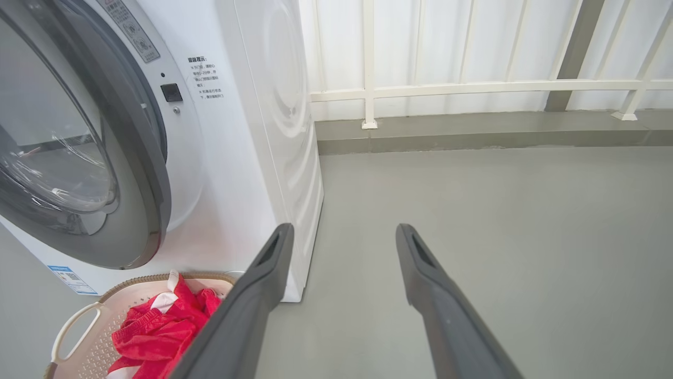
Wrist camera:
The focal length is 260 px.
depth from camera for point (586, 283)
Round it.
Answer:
21 inches
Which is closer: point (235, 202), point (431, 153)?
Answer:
point (235, 202)
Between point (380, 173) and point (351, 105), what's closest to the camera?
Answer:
point (380, 173)
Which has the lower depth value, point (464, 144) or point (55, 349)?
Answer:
point (55, 349)
